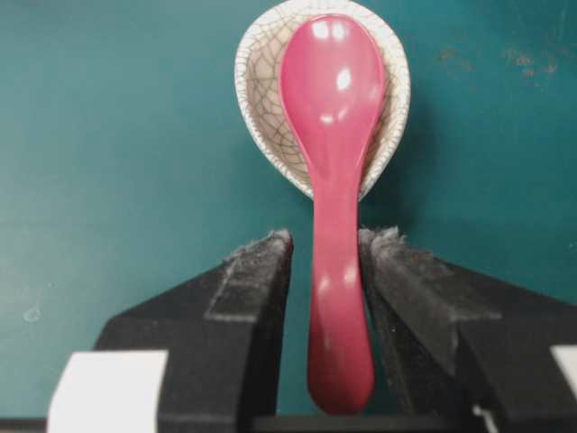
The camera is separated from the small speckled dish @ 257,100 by 21.2 centimetres.
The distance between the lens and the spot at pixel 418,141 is 23.0 centimetres.
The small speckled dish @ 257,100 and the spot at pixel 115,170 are 6.0 centimetres apart.
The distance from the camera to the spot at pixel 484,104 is 23.8 centimetres.
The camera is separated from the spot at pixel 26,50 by 24.9 centimetres.
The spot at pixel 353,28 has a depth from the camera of 20.1 centimetres.
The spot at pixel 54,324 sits 19.3 centimetres from the camera.
